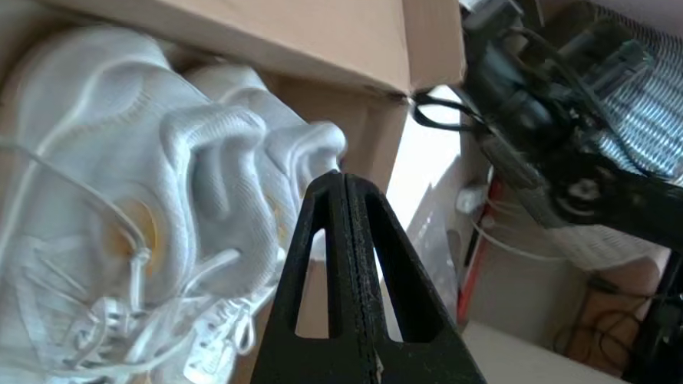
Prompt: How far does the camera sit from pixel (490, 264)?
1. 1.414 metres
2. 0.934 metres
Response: 2. 0.934 metres

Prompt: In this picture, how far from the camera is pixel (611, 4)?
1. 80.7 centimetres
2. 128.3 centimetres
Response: 1. 80.7 centimetres

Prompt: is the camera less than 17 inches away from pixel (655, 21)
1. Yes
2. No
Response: 2. No

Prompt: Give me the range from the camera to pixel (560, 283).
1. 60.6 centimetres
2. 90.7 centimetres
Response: 2. 90.7 centimetres

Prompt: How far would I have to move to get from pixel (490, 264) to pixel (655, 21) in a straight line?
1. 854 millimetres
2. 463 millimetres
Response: 2. 463 millimetres

